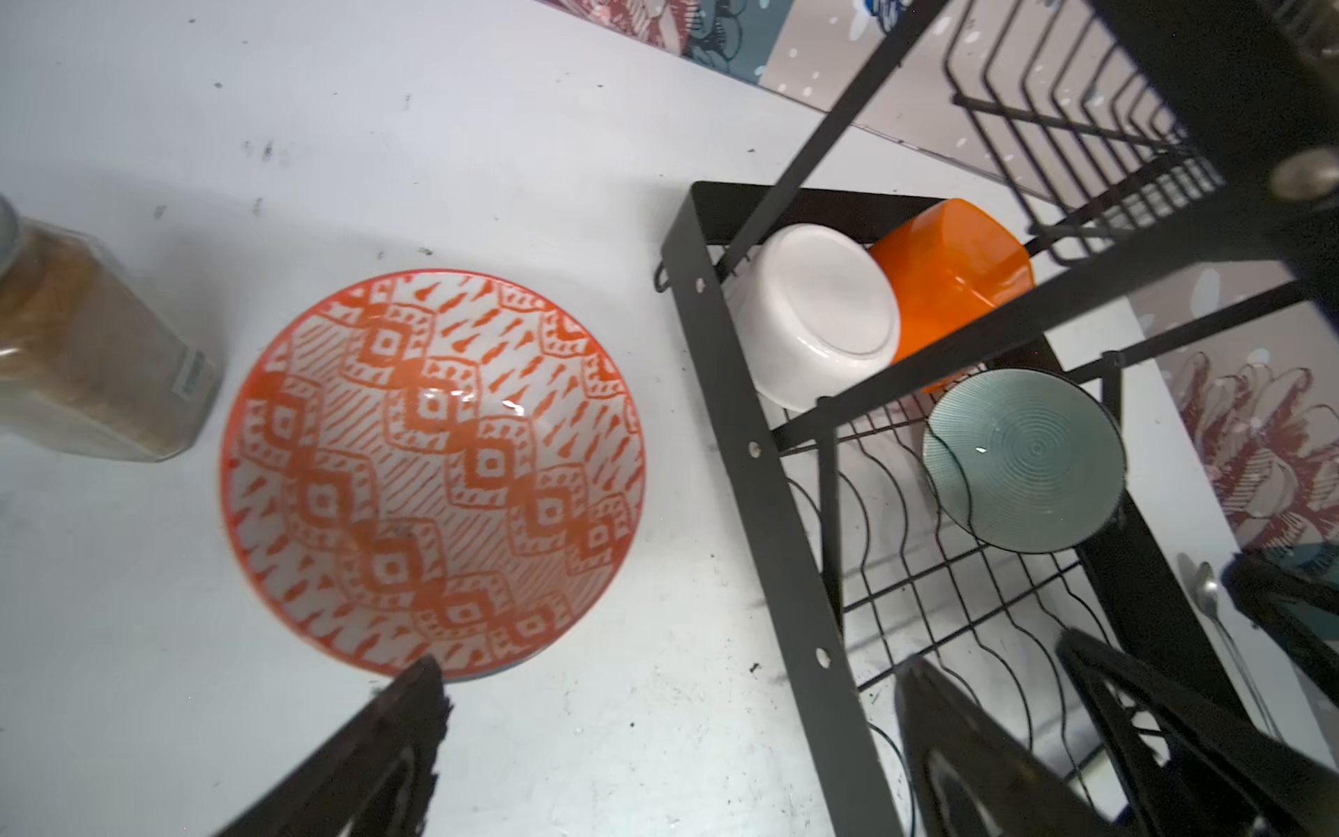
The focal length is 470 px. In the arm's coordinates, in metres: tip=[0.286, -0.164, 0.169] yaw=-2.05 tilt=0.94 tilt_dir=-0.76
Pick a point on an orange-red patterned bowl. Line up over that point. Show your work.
Orange-red patterned bowl: at (434, 466)
Going straight down, the gripper lands at: (544, 655)
Gap right in the picture ≈ -0.057 m
Gap up in the picture ≈ 0.064 m
Picture right, in the arm's axes = (cos(yaw), sin(yaw)) = (cos(-2.05), sin(-2.05)) = (-0.461, -0.887)
Picture up, in the arm's axes = (-sin(yaw), cos(yaw)) = (0.887, -0.461)
Move = gap right × picture right + gap up × picture up = -0.057 × (-0.461, -0.887) + 0.064 × (0.887, -0.461) = (0.083, 0.021) m
New position = tip + move = (0.286, -0.164) + (0.083, 0.021) = (0.369, -0.143) m
Length of the move = √(0.083² + 0.021²) = 0.086 m
Lined up to begin with (within 0.02 m)? 0.086 ≥ 0.02, so no
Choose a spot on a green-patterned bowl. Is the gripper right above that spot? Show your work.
Green-patterned bowl: at (1020, 437)
Going straight down, the gripper lands at: (544, 655)
Gap right in the picture ≈ 0.293 m
Gap up in the picture ≈ 0.119 m
Picture right, in the arm's axes = (cos(yaw), sin(yaw)) = (cos(-2.05), sin(-2.05)) = (-0.461, -0.887)
Picture up, in the arm's axes = (-sin(yaw), cos(yaw)) = (0.887, -0.461)
Move = gap right × picture right + gap up × picture up = 0.293 × (-0.461, -0.887) + 0.119 × (0.887, -0.461) = (-0.030, -0.315) m
New position = tip + move = (0.286, -0.164) + (-0.030, -0.315) = (0.256, -0.479) m
Length of the move = √((-0.030)² + (-0.315)²) = 0.316 m
Lined up (within 0.02 m)? 0.316 ≥ 0.02, so no
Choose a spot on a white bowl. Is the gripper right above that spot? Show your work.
White bowl: at (811, 300)
Going straight down, the gripper lands at: (544, 655)
Gap right in the picture ≈ 0.122 m
Gap up in the picture ≈ 0.171 m
Picture right, in the arm's axes = (cos(yaw), sin(yaw)) = (cos(-2.05), sin(-2.05)) = (-0.461, -0.887)
Picture up, in the arm's axes = (-sin(yaw), cos(yaw)) = (0.887, -0.461)
Move = gap right × picture right + gap up × picture up = 0.122 × (-0.461, -0.887) + 0.171 × (0.887, -0.461) = (0.095, -0.187) m
New position = tip + move = (0.286, -0.164) + (0.095, -0.187) = (0.381, -0.351) m
Length of the move = √(0.095² + (-0.187)²) = 0.210 m
Lined up (within 0.02 m)? 0.210 ≥ 0.02, so no
